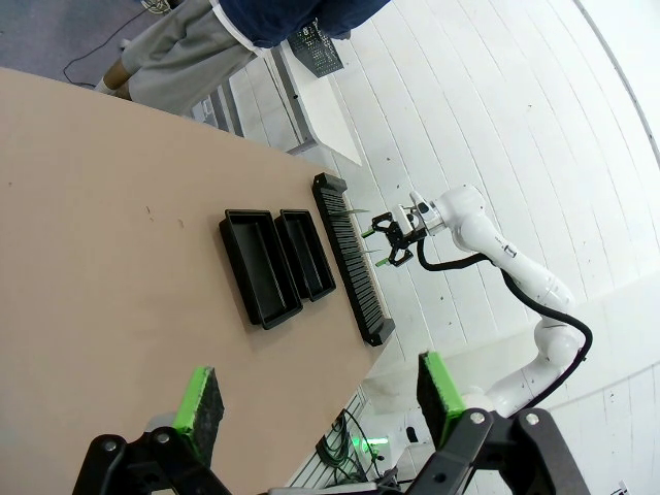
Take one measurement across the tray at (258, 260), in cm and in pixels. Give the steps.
Physical span ≈ 18.9 cm
Edge pixels: (241, 211), (279, 323)
Span in pixels = √((279 - 241)² + (323 - 211)²) = 118 px
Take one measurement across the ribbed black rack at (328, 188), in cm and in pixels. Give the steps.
Physical span ≈ 47.7 cm
Edge pixels: (324, 174), (382, 342)
Span in pixels = √((382 - 324)² + (342 - 174)²) = 178 px
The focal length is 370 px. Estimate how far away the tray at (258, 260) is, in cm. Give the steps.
Distance from the camera = focal length × physical span / span in pixels = 370 × 18.9 / 118 = 59.3 cm
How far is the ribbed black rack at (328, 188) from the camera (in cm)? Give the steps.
Distance from the camera = focal length × physical span / span in pixels = 370 × 47.7 / 178 = 99.2 cm
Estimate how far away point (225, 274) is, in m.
0.536
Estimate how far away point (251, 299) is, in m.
0.549
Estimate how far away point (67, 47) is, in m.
1.225
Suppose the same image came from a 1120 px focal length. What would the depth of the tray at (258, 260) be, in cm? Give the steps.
Distance from the camera = focal length × physical span / span in pixels = 1120 × 18.9 / 118 = 179.4 cm
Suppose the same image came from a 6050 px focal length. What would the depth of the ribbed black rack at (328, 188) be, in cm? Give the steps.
Distance from the camera = focal length × physical span / span in pixels = 6050 × 47.7 / 178 = 1621.3 cm
